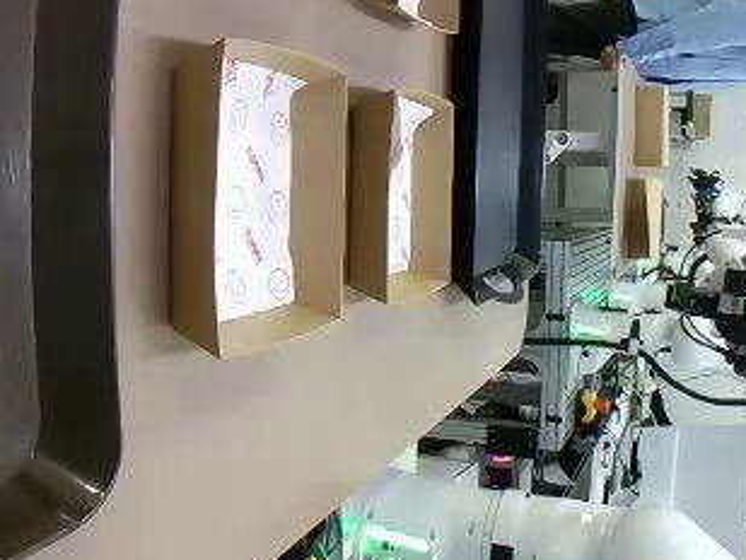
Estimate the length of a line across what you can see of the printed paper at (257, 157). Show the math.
Real size ~ 12.9 cm
Opposite edges: (251, 311), (262, 68)
Size in pixels = sqrt((262 - 251)**2 + (311 - 68)**2) = 243 px
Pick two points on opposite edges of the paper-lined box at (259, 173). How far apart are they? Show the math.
Real size ~ 15.6 cm
Opposite edges: (259, 44), (259, 348)
Size in pixels = 348 - 44 = 304 px
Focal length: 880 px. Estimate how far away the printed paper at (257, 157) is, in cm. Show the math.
Distance = focal length * real size / size in pixels = 880 * 12.9 / 243 = 46.7 cm
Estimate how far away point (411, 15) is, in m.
0.625
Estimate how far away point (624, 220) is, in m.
2.653
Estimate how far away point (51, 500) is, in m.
0.295
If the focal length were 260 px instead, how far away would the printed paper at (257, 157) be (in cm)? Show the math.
Distance = focal length * real size / size in pixels = 260 * 12.9 / 243 = 13.8 cm
